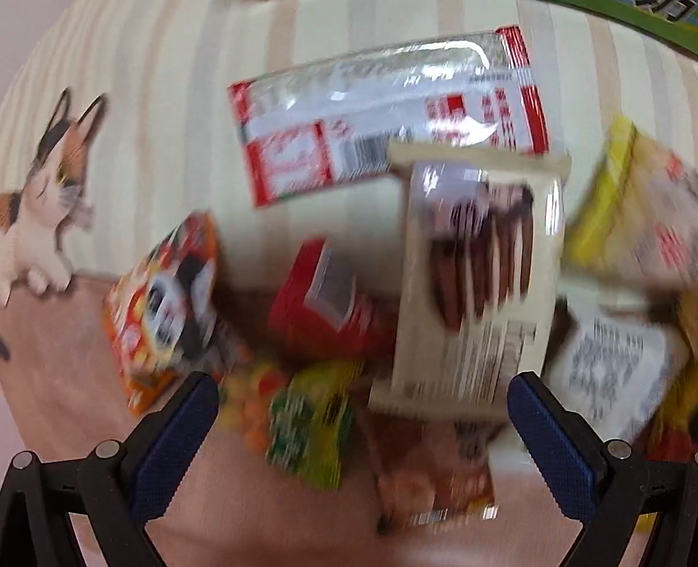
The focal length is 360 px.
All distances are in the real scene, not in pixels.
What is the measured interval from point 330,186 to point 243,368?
0.093m

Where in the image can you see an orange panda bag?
[165, 305]

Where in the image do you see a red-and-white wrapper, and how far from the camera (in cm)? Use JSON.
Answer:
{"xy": [388, 109], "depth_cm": 13.5}

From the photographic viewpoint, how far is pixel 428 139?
5.22 inches

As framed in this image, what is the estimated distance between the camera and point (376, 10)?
0.420 feet

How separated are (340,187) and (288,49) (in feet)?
0.246

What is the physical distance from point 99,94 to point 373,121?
188 millimetres

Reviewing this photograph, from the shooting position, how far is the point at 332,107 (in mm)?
139

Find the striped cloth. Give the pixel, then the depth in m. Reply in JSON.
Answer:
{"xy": [174, 70], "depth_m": 0.152}

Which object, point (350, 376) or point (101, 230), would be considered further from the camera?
point (101, 230)

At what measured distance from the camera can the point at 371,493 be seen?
0.507ft

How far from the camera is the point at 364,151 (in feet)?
0.457

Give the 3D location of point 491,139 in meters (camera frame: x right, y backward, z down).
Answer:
(0.058, -0.127, -0.058)

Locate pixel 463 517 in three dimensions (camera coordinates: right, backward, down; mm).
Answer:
(56, -143, 118)

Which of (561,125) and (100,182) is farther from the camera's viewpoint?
(100,182)

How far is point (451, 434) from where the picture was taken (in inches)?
5.76

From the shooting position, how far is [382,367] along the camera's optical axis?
5.86 inches

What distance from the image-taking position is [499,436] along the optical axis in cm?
14.1

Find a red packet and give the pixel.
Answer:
(324,299)

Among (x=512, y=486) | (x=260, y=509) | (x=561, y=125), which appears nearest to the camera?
(x=561, y=125)

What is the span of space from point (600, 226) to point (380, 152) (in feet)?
0.325
